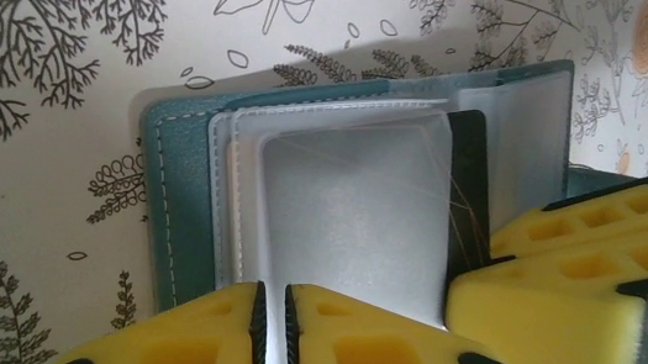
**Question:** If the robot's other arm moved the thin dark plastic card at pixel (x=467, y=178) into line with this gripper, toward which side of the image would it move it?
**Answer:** Left

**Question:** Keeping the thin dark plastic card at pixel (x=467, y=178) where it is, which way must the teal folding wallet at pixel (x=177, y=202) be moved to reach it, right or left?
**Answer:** Right

